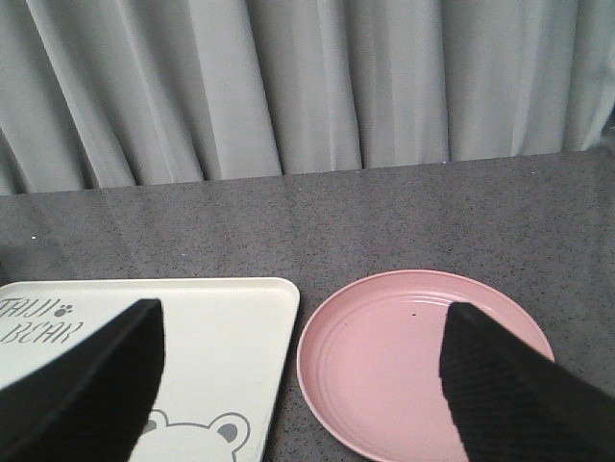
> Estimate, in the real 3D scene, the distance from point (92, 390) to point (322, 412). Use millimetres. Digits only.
313
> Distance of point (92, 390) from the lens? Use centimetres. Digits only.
8.0
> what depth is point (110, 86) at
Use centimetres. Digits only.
73.4
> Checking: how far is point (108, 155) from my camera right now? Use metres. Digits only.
0.781
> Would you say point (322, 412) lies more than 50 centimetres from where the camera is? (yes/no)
no
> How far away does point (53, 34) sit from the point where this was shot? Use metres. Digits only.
0.671
